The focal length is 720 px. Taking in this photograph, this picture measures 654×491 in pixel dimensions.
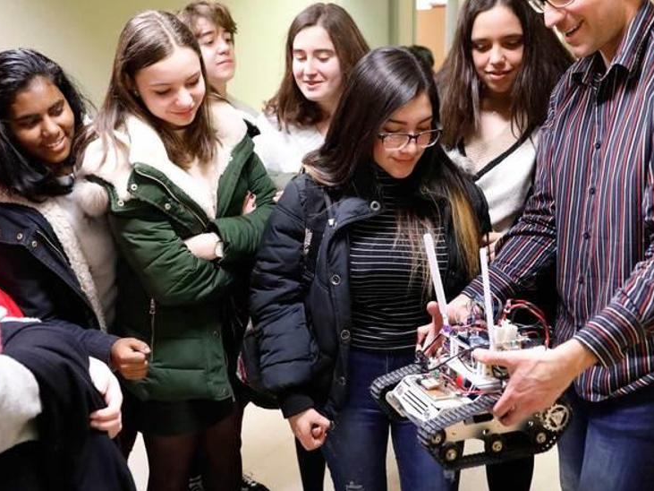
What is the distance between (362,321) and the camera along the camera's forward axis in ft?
4.84

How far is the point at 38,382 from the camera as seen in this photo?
2.89ft

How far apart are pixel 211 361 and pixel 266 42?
8.46ft

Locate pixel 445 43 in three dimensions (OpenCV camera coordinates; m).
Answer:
(1.05, -1.77, 6.33)

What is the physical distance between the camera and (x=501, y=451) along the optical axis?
109 cm

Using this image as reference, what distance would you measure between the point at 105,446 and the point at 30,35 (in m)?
1.80

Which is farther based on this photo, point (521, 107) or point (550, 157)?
point (521, 107)

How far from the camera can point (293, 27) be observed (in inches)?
80.7

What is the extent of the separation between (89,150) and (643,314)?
111cm

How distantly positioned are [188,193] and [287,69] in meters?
0.68

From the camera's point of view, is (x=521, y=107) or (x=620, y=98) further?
(x=521, y=107)

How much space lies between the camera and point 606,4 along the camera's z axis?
112 centimetres

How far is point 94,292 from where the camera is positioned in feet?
5.10

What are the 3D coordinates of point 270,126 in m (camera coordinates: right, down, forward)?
(-0.16, -0.34, 2.11)

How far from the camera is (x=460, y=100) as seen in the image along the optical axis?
178 centimetres

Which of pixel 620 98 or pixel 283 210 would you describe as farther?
pixel 283 210

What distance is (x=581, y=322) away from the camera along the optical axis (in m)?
1.24

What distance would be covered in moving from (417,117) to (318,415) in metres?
0.62

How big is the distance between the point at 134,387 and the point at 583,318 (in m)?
0.98

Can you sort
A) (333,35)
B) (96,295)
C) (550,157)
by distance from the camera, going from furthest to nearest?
1. (333,35)
2. (96,295)
3. (550,157)

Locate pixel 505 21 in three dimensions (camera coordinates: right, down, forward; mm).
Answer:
(412, -513, 1652)

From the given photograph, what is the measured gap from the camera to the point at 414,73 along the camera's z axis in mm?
1404

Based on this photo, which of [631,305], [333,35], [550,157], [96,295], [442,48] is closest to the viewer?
[631,305]
